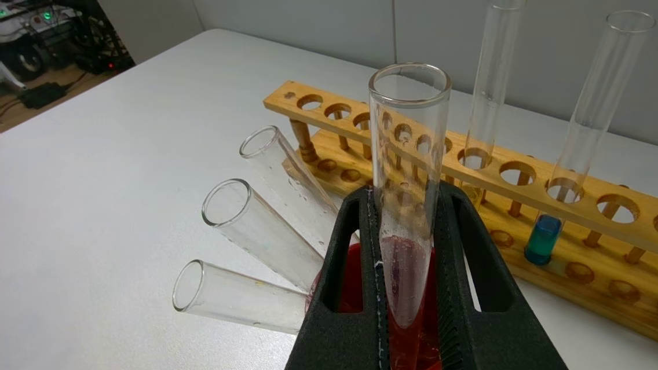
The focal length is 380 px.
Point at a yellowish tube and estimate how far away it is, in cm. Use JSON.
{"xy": [490, 87], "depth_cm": 20.0}
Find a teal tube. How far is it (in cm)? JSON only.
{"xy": [584, 115], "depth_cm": 17.8}
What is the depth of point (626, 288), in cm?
26.3
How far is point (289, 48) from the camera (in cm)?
58.4
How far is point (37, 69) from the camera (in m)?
2.270
